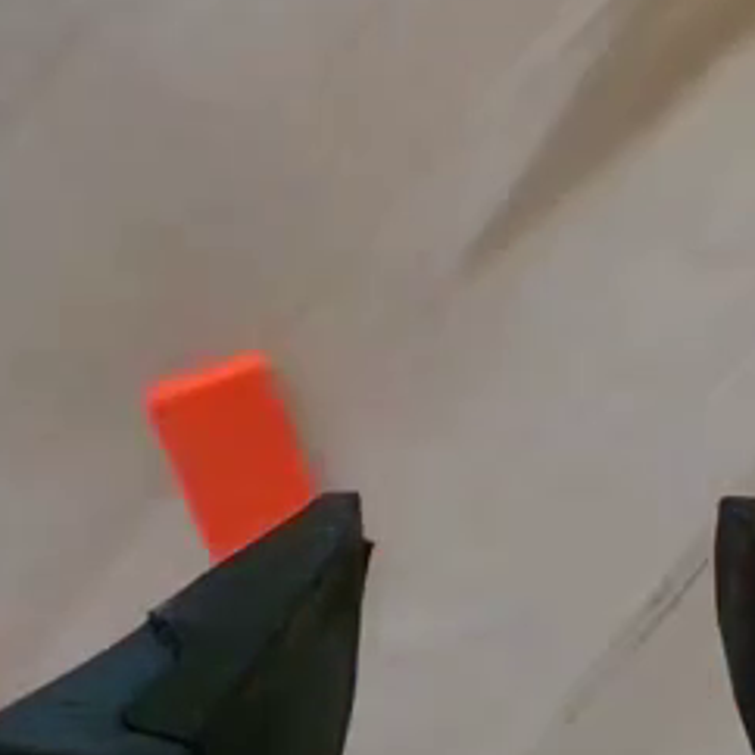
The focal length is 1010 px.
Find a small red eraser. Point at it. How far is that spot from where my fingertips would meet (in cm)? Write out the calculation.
Where the fingertips would meet: pixel (559, 547), depth ≈ 11.0 cm
Small red eraser: pixel (219, 413), depth ≈ 16.2 cm
Forward = object depth - fingertip depth = 16.2 - 11.0 = 5.2 cm
Right of the fingertips ≈ -4.9 cm
Down from the fingertips ≈ -1.2 cm
Straight-line distance = sqrt(forward^2 + right^2 + down^2) = sqrt(5.2^2 + (-4.9)^2 + (-1.2)^2) = 7.2 cm
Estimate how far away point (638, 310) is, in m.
0.186
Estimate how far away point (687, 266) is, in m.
0.188
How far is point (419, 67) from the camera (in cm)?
16.5
